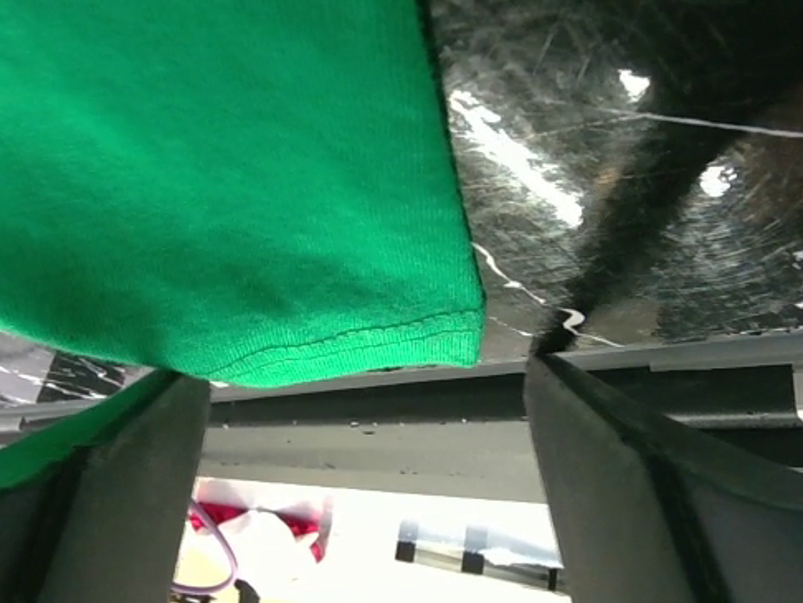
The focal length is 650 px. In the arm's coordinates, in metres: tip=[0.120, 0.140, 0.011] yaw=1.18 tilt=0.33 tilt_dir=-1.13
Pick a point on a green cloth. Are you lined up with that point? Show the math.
Green cloth: pixel (141, 118)
Going straight down, the gripper lands at: (367, 359)
Error right in the picture ≈ -0.027 m
Error up in the picture ≈ 0.079 m
Picture right, in the arm's axes = (cos(yaw), sin(yaw)) = (cos(1.18), sin(1.18)) = (0.381, 0.925)
Picture up, in the arm's axes = (-sin(yaw), cos(yaw)) = (-0.925, 0.381)
Move = error right * picture right + error up * picture up = -0.027 * (0.381, 0.925) + 0.079 * (-0.925, 0.381) = (-0.083, 0.005) m
Goal = tip + move = (0.120, 0.140) + (-0.083, 0.005) = (0.037, 0.145) m
Length of the move = sqrt((-0.083)^2 + 0.005^2) = 0.083 m
Lined up (within 0.02 m)? 0.083 >= 0.02, so no
